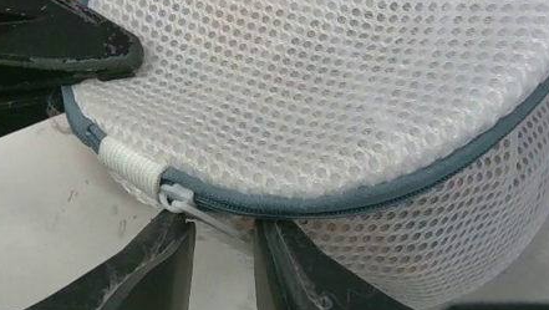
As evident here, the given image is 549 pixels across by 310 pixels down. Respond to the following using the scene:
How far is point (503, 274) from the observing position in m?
0.229

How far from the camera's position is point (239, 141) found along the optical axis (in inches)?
5.64

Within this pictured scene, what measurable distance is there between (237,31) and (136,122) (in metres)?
0.049

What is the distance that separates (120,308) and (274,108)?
8.6cm

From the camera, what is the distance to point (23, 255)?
0.379m

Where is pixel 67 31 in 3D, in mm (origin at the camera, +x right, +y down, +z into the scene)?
(-66, -39, 167)

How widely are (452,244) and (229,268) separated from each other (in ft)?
0.522

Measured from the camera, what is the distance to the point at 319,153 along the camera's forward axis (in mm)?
134

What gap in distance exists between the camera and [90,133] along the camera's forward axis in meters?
0.150

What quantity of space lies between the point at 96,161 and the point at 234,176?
274 mm

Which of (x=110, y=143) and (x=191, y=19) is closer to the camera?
(x=110, y=143)

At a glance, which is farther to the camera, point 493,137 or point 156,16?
point 156,16

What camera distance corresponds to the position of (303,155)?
0.445 feet

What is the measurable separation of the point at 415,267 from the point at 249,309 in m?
0.140

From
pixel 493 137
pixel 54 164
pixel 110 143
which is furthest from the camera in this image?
pixel 54 164

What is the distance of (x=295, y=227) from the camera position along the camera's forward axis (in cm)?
12.6

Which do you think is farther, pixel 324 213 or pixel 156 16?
pixel 156 16

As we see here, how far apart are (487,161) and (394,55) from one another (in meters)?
0.037

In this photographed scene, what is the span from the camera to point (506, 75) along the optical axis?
0.129m

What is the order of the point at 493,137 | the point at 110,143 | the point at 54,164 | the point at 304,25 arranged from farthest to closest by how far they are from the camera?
the point at 54,164 → the point at 304,25 → the point at 110,143 → the point at 493,137

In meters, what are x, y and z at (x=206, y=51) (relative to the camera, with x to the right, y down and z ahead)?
(-0.022, -0.033, 0.174)

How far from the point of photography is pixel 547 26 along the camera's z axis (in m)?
0.131

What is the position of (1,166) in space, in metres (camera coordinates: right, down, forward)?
(-0.230, 0.009, 0.437)
